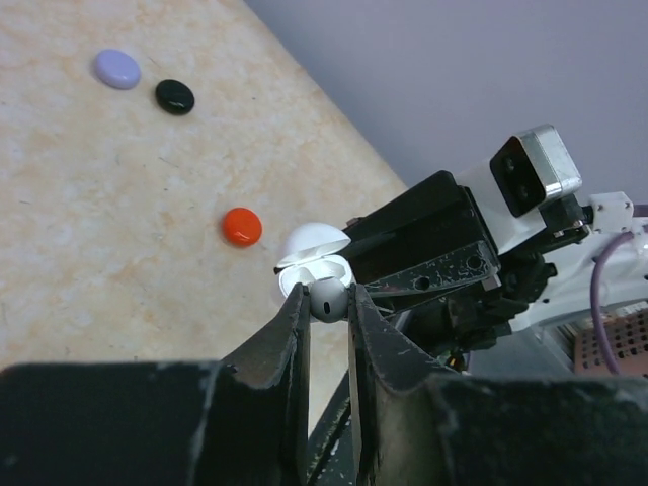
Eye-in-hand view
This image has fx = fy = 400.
(1) How far does point (x=335, y=286) lie from the point of view of this shot? Tell me briefly.
Solution: 14.1 cm from the camera.
(2) Estimate the true distance between point (x=229, y=189) and point (x=335, y=286). Tell me briefly.
Solution: Close to 39.4 cm.
(3) Compute the depth of point (x=104, y=221) in camera coordinates. Tell me briefly.
Solution: Roughly 39.2 cm.
